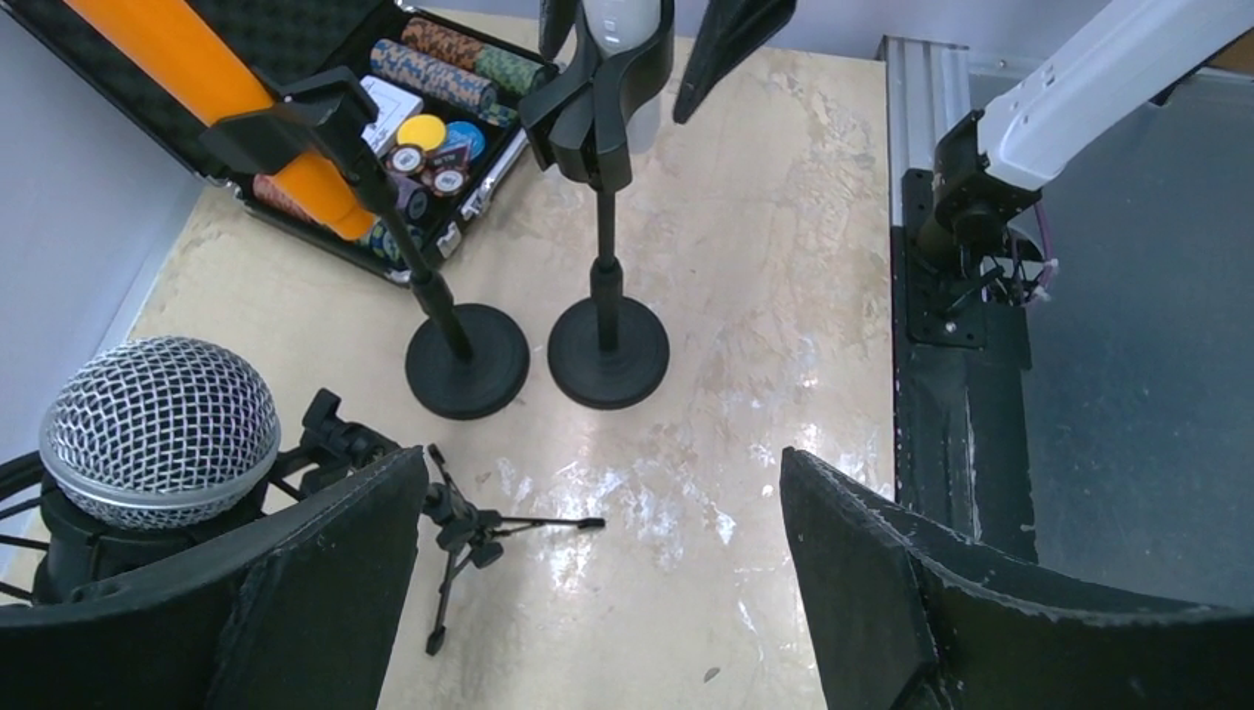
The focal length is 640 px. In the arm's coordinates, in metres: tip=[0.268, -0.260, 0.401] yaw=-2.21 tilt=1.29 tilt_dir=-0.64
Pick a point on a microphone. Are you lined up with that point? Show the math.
Microphone: at (158, 432)
Spot straight below the gripper: (629, 605)
Gap right in the picture ≈ -0.110 m
Gap up in the picture ≈ 0.009 m
Picture right, in the arm's axes = (cos(yaw), sin(yaw)) = (cos(-2.21), sin(-2.21)) = (-0.597, -0.803)
Picture up, in the arm's axes = (-sin(yaw), cos(yaw)) = (0.803, -0.597)
Move = gap right × picture right + gap up × picture up = -0.110 × (-0.597, -0.803) + 0.009 × (0.803, -0.597) = (0.073, 0.083) m
Target = tip + move = (0.268, -0.260) + (0.073, 0.083) = (0.341, -0.177) m
Length of the move = √(0.073² + 0.083²) = 0.111 m
Lined up (within 0.02 m)? 0.111 ≥ 0.02, so no
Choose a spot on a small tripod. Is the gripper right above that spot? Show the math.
Small tripod: at (459, 533)
Spot straight below the gripper: (629, 605)
Gap right in the picture ≈ -0.093 m
Gap up in the picture ≈ 0.025 m
Picture right, in the arm's axes = (cos(yaw), sin(yaw)) = (cos(-2.21), sin(-2.21)) = (-0.597, -0.803)
Picture up, in the arm's axes = (-sin(yaw), cos(yaw)) = (0.803, -0.597)
Move = gap right × picture right + gap up × picture up = -0.093 × (-0.597, -0.803) + 0.025 × (0.803, -0.597) = (0.076, 0.060) m
Target = tip + move = (0.268, -0.260) + (0.076, 0.060) = (0.344, -0.200) m
Length of the move = √(0.076² + 0.060²) = 0.097 m
Lined up (within 0.02 m)? 0.097 ≥ 0.02, so no
